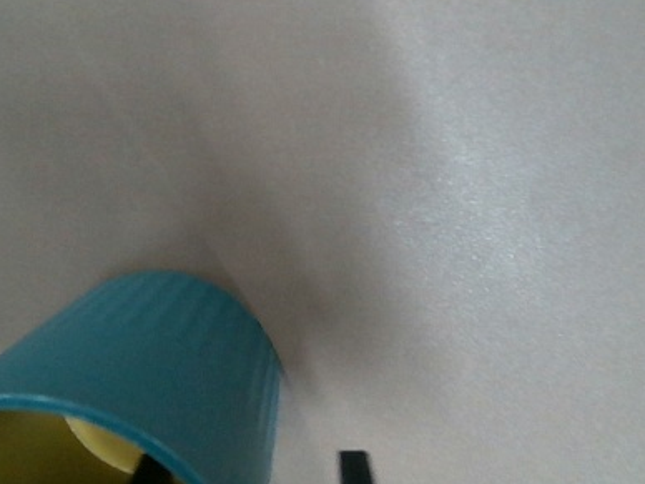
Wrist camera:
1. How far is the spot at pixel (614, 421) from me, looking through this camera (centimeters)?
around 20.1 cm
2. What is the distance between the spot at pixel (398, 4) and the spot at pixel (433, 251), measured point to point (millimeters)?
around 71 mm
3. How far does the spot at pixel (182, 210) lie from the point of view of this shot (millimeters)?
around 190 mm
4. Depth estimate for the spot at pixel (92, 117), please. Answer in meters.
around 0.185 m
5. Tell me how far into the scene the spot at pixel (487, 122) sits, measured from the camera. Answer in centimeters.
around 18.4 cm
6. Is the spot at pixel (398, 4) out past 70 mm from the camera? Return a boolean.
true
